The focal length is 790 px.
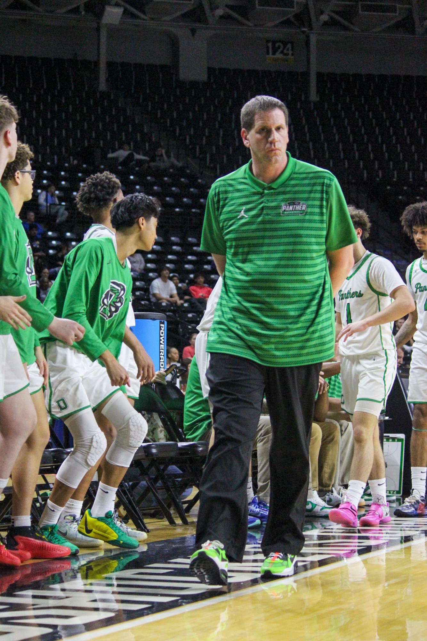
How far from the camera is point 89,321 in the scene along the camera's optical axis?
152 inches

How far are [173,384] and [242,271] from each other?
318 cm

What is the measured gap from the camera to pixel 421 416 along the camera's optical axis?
17.6 feet

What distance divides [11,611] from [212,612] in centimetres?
61

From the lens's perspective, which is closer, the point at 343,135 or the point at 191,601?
the point at 191,601

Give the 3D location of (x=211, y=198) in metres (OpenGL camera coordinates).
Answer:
(-0.01, 0.47, -3.05)

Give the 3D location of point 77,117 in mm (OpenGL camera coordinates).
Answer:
(-3099, 4621, -17953)

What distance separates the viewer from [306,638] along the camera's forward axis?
200 cm

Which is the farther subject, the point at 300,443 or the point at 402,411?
the point at 402,411

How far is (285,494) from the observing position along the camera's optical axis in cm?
289

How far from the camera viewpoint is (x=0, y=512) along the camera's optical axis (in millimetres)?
3984

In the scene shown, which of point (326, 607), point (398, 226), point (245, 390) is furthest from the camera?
point (398, 226)

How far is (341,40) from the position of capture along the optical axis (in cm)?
2036

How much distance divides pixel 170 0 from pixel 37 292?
29.8 ft

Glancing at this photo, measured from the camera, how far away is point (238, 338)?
2832mm

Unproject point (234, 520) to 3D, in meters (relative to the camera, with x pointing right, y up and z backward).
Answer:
(0.07, -0.68, -2.68)

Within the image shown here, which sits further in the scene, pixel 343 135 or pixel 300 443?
pixel 343 135

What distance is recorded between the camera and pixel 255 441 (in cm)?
537

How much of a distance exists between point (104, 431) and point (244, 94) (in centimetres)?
1693

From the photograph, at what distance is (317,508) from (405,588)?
8.09 ft

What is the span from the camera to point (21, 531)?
343cm

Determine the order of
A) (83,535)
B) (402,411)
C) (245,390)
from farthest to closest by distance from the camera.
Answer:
(402,411) > (83,535) > (245,390)

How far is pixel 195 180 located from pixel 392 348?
12808 millimetres
